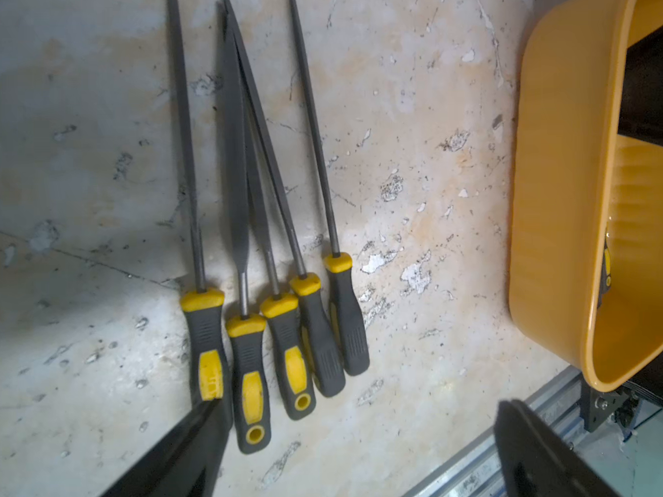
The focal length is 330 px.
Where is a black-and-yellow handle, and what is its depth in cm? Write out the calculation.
Position in the image: (281, 308)
Endpoints: (277, 296), (301, 418)
Size in pixels = sqrt((301 - 277)^2 + (418 - 296)^2) = 124 px
Physical size ≈ 6.0 cm
Depth = focal length * physical size / size in pixels = 330 * 6.0 / 124 = 16.0 cm
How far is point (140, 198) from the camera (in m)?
0.13
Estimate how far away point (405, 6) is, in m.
0.17
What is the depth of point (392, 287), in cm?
19.9
